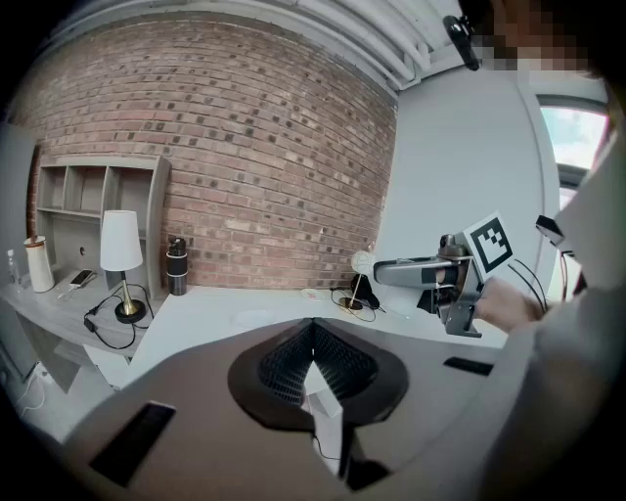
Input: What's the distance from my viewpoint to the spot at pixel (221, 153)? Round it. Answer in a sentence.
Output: The distance from the camera to the spot at pixel (221, 153) is 22 inches.
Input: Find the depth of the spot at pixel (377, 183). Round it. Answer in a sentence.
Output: From the lens, the spot at pixel (377, 183) is about 40 inches away.
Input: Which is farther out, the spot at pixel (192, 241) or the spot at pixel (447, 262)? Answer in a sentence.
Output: Of the spot at pixel (192, 241) and the spot at pixel (447, 262), the one farther from the camera is the spot at pixel (192, 241).
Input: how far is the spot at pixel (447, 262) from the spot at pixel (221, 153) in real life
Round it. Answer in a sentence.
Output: The spot at pixel (447, 262) lies at a distance from the spot at pixel (221, 153) of about 34 inches.
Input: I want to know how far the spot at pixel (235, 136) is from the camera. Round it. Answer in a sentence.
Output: The spot at pixel (235, 136) is at a depth of 22 inches.
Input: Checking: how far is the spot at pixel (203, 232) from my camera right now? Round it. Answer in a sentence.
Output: The spot at pixel (203, 232) sits 24 inches from the camera.
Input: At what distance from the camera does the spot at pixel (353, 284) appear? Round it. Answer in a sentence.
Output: In camera coordinates, the spot at pixel (353, 284) has a depth of 40 inches.
